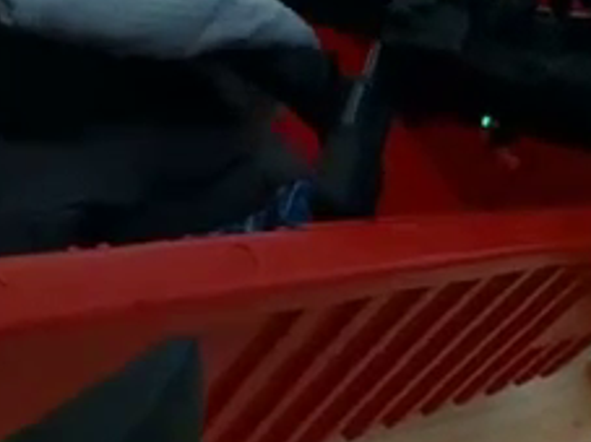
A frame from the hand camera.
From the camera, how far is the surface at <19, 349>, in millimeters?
approximately 174 mm
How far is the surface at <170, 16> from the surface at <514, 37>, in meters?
approximately 0.137 m
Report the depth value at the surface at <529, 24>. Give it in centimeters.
approximately 33.4 cm
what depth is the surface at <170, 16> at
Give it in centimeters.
approximately 34.2 cm
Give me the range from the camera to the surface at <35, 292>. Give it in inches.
approximately 6.8 in
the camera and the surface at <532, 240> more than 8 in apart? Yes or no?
yes
